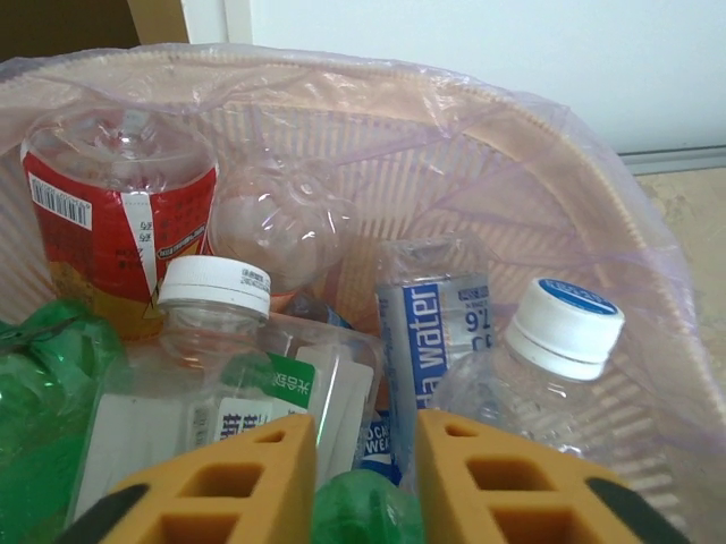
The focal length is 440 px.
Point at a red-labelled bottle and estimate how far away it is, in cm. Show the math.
Pixel: (119, 217)
Edge pixels: (42, 239), (213, 196)
Size in the image = sqrt((213 - 42)^2 + (239 - 196)^2) = 176 px
Actual size ≈ 6.4 cm
Distance from the camera = focal length * actual size / size in the image = 440 * 6.4 / 176 = 16.0 cm
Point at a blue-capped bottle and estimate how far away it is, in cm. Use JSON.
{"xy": [564, 329], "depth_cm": 13.2}
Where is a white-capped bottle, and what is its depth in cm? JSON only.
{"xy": [217, 289], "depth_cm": 15.7}
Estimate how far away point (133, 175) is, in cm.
15.0
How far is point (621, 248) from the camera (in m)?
0.15
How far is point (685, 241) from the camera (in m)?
0.58
